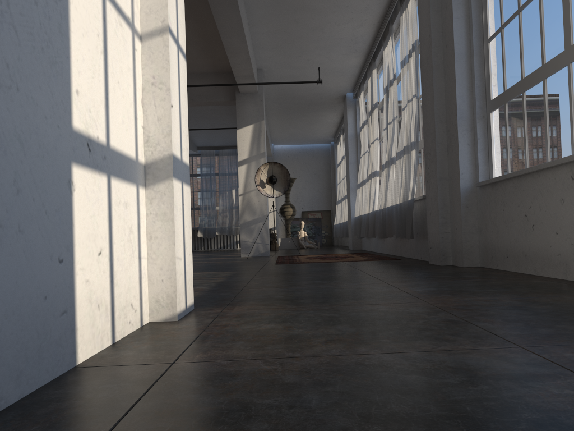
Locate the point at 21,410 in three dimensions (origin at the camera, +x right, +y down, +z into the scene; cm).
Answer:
(-66, 43, 115)

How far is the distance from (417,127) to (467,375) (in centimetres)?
568

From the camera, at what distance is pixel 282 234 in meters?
19.4

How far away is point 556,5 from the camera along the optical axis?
3764 millimetres

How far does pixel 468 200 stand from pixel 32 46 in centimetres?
453

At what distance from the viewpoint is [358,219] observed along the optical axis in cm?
1182

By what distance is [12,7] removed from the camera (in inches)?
49.7

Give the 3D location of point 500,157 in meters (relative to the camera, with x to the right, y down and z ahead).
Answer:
(1.88, -0.67, 4.84)

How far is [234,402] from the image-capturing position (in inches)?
45.4

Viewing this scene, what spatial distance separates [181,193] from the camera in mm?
2559

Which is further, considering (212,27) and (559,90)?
(212,27)

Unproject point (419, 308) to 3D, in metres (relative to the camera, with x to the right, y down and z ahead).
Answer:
(0.55, 0.41, 2.47)

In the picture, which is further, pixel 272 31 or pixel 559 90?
pixel 272 31

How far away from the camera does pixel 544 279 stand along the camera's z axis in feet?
11.9

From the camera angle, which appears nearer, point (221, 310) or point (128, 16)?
point (128, 16)

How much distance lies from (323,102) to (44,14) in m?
12.3

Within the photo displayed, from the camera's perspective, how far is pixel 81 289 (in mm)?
1618

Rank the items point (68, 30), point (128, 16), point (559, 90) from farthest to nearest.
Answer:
point (559, 90), point (128, 16), point (68, 30)

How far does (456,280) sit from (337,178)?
14193 millimetres

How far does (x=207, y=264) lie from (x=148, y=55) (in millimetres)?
5832

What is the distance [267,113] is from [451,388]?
1371cm

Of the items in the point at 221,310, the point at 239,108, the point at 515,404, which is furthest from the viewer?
the point at 239,108

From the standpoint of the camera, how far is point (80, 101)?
1667 mm
